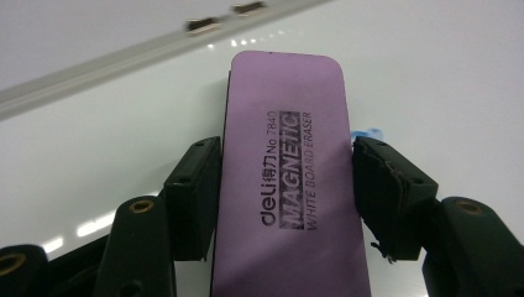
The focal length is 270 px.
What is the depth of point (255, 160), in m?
0.089
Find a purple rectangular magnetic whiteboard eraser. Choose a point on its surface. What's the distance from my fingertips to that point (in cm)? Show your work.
Where the fingertips would meet: at (284, 166), depth ≈ 11.4 cm
Purple rectangular magnetic whiteboard eraser: at (289, 254), depth ≈ 7.7 cm
Forward = object depth - fingertip depth = 7.7 - 11.4 = -3.7 cm
Right of the fingertips ≈ -0.2 cm
Down from the fingertips ≈ 2.3 cm
Straight-line distance = √(forward² + right² + down²) = √((-3.7)² + (-0.2)² + 2.3²) = 4.4 cm
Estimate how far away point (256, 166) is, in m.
0.089
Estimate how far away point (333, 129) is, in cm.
9.6
